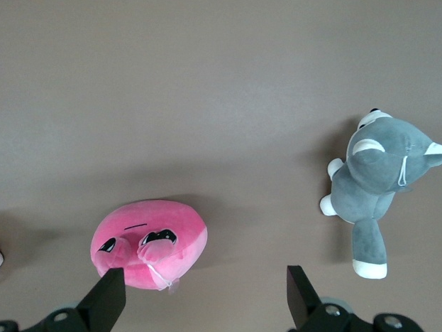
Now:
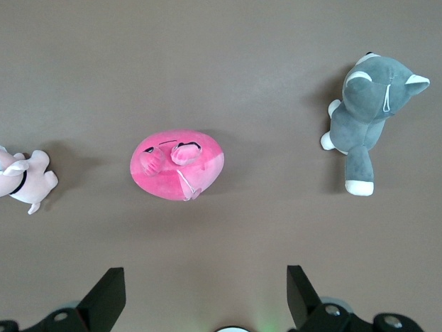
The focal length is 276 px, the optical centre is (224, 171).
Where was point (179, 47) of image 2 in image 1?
[152, 99]
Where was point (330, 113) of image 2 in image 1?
[331, 174]
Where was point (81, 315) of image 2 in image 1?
on the gripper
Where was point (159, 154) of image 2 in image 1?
[122, 251]
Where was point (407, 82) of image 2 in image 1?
[426, 152]
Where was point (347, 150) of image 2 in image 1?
[354, 221]
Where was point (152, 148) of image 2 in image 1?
[113, 242]
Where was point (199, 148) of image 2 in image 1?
[173, 240]
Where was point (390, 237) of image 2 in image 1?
[402, 310]
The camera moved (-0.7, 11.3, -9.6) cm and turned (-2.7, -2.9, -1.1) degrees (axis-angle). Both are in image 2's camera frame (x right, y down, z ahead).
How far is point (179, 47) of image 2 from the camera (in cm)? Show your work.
In image 1: (152, 99)
Lens distortion: small
Corrected for the turn = (152, 99) rotated by (2.7, 2.9, 1.1) degrees = (167, 85)
Shift in y = 85 - 47 = 38 px
Pixels from centre = 85 - 171 = -86 px
Depth = (focal length * move down - pixels from centre * move ahead) / shift = (276 * 11.3 - (-86) * (-9.6)) / 38 = (3118.8 - 825.6) / 38 = 2293.2 / 38 = 60.3 cm
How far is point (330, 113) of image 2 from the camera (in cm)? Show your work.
In image 1: (331, 174)
Lens distortion: small
Corrected for the turn = (331, 174) rotated by (2.7, 2.9, 1.1) degrees = (348, 163)
Shift in y = 163 - 113 = 50 px
Pixels from centre = 163 - 171 = -8 px
Depth = (focal length * move down - pixels from centre * move ahead) / shift = (276 * 11.3 - (-8) * (-9.6)) / 50 = (3118.8 - 76.8) / 50 = 3042 / 50 = 60.8 cm
